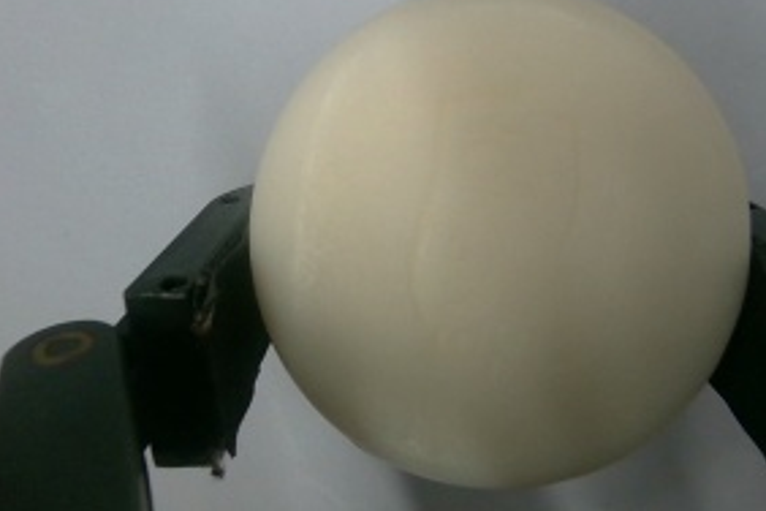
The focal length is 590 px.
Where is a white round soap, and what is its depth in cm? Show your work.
Position in the image: (501, 218)
Edges: (253, 236), (748, 236)
Span in pixels = 748 - 253 = 495 px
Real span ~ 5.4 cm
Depth = focal length * real span / span in pixels = 590 * 5.4 / 495 = 6.4 cm
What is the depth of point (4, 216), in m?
0.12
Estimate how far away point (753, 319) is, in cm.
7.3
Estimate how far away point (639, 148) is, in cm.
6.0
